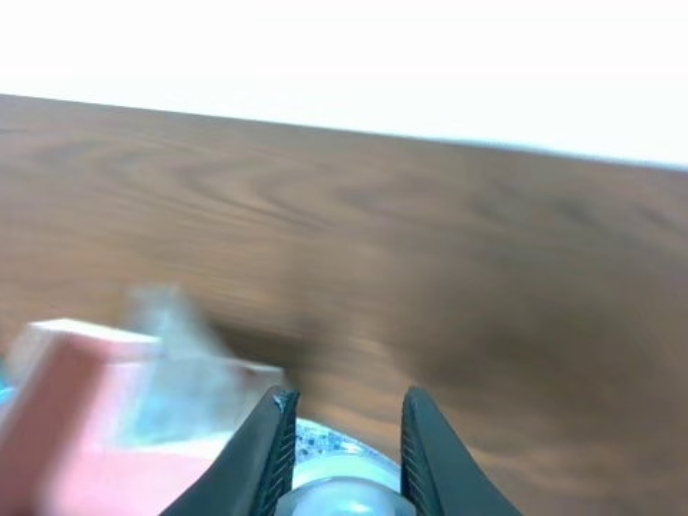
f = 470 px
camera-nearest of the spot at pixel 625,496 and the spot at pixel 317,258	The spot at pixel 625,496
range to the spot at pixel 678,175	49.1 cm
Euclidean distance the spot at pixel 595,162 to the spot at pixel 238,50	40.8 cm
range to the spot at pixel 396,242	48.0 cm
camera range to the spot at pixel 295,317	44.8 cm
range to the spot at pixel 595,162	51.0 cm
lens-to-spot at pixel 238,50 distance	49.8 cm
